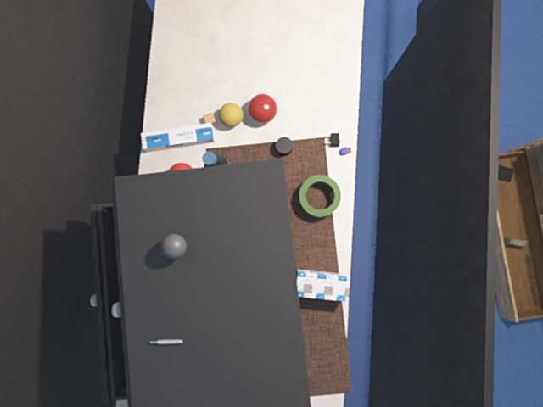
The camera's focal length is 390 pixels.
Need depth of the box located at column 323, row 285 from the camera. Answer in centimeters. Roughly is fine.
98 centimeters
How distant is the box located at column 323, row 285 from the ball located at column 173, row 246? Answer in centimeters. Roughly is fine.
47 centimeters
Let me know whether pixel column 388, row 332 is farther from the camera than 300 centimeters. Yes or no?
no
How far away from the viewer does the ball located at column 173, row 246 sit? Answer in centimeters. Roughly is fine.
63 centimeters
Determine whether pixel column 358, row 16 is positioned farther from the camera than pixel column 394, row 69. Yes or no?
no
